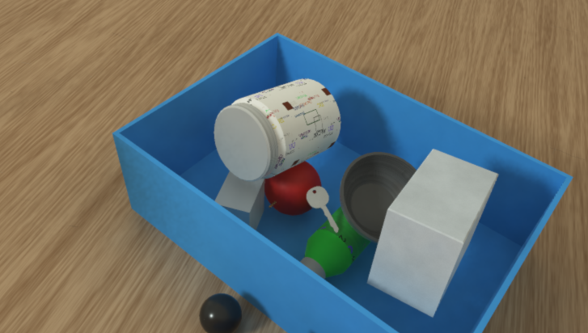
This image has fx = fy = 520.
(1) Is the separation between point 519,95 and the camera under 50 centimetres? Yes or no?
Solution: no
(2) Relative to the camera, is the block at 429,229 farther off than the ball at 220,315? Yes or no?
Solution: no
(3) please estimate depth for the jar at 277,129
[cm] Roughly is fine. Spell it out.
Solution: forty-nine centimetres
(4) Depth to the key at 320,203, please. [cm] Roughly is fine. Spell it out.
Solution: fifty-four centimetres
